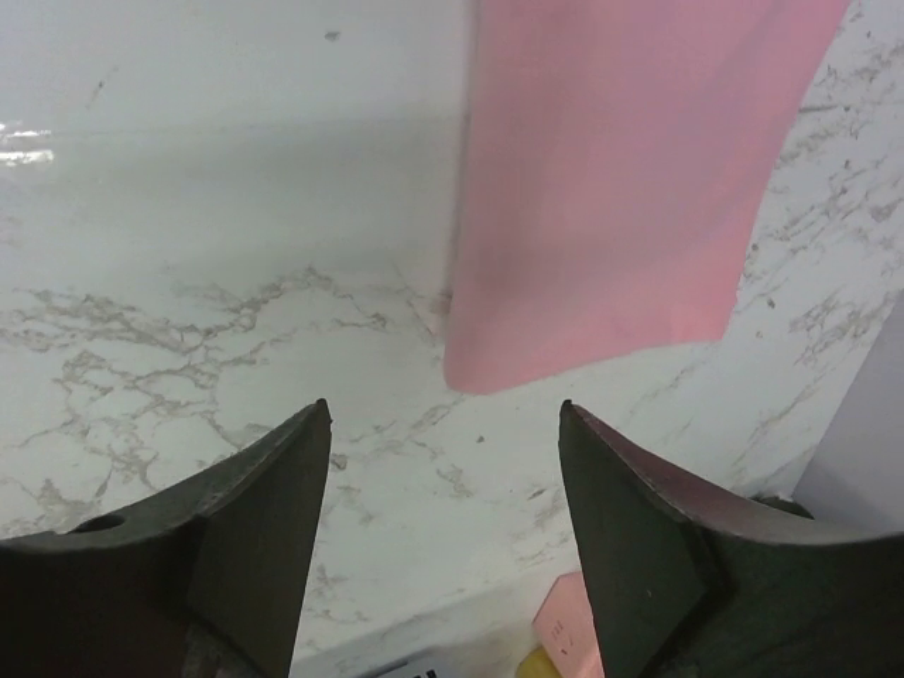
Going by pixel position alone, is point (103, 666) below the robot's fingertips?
Yes.
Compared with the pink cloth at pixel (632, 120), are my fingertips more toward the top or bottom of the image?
Bottom.
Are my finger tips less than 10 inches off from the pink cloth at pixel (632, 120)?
Yes.
